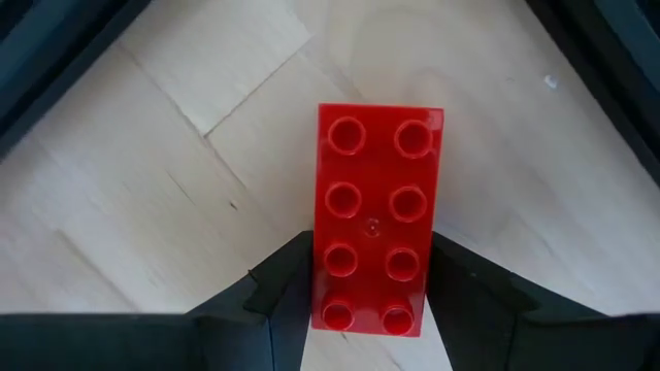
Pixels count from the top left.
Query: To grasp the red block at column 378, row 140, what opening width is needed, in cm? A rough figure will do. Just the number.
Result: 3
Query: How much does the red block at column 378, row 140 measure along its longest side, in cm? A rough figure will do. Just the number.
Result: 6
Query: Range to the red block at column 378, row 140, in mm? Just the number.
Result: 80
